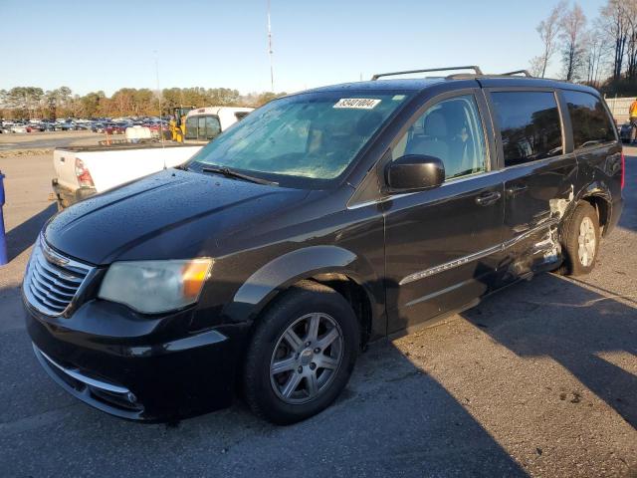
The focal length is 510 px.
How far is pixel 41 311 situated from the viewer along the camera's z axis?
2.54 m

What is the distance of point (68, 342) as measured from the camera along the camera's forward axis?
7.85ft

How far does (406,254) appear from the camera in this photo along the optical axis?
3090mm

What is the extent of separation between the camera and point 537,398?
119 inches

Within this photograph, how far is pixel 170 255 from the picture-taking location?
232cm

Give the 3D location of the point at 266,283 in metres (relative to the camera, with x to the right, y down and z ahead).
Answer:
(-0.25, 0.22, 2.47)

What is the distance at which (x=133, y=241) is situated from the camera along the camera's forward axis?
2.42m

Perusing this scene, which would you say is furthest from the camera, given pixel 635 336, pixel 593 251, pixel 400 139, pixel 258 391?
pixel 593 251

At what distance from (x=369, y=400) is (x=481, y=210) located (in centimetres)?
151

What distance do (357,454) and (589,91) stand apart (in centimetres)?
440

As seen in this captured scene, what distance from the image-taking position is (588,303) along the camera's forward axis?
4434mm

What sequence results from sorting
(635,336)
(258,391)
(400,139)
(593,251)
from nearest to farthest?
(258,391) → (400,139) → (635,336) → (593,251)

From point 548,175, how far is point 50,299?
12.2 ft

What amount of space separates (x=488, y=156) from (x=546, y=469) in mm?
2092

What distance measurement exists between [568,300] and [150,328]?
3.73 metres

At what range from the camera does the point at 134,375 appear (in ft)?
7.50

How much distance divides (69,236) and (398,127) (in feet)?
6.40

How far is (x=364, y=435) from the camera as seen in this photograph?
8.75ft

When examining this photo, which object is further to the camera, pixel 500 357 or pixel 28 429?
pixel 500 357

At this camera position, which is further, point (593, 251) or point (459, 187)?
point (593, 251)

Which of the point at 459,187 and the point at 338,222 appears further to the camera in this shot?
the point at 459,187

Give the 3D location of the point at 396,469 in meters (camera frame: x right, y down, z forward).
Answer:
(0.37, 1.10, 2.42)

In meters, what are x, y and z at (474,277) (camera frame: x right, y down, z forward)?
(1.11, 0.27, 3.62)
